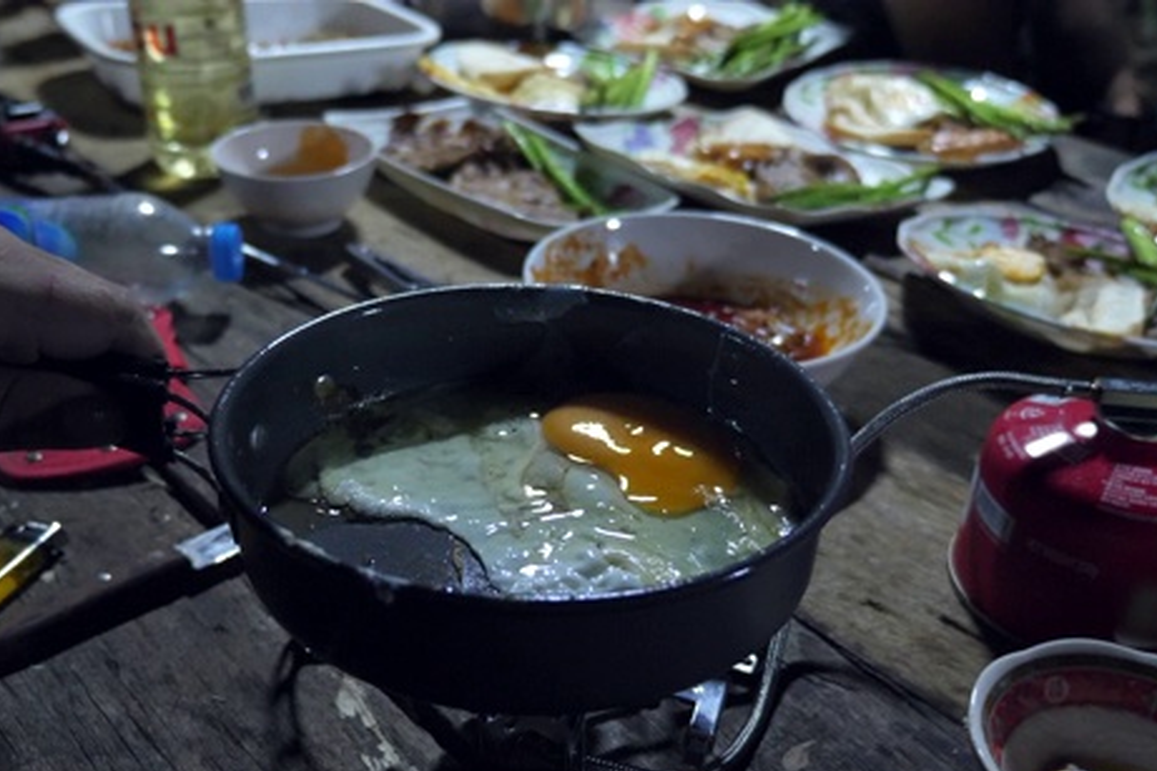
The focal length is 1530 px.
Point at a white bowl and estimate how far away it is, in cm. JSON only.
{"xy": [724, 272], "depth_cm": 69.3}
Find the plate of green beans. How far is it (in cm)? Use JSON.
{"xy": [761, 167], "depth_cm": 80.9}
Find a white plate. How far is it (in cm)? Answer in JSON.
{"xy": [1077, 234], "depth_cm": 74.9}
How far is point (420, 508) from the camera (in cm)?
44.2
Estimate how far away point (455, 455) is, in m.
0.466
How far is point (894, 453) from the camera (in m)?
0.614
